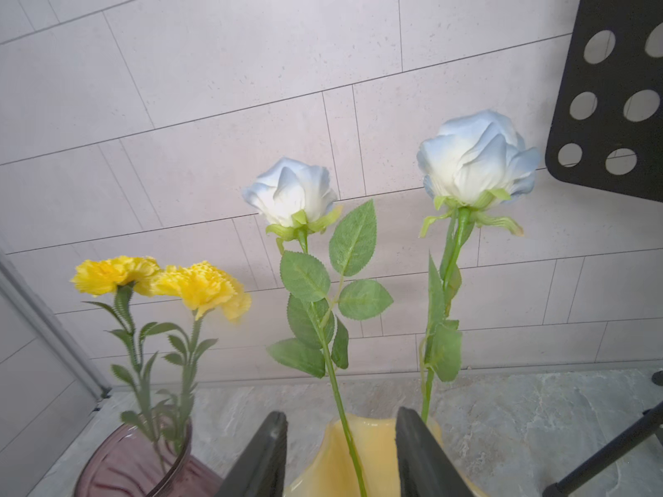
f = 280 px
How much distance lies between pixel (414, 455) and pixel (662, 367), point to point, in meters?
0.64

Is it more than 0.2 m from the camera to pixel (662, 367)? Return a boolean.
true

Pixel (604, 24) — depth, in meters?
0.23

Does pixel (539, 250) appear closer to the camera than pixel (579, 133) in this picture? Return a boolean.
false

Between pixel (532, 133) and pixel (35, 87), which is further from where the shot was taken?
pixel (35, 87)

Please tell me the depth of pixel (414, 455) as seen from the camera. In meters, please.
0.07

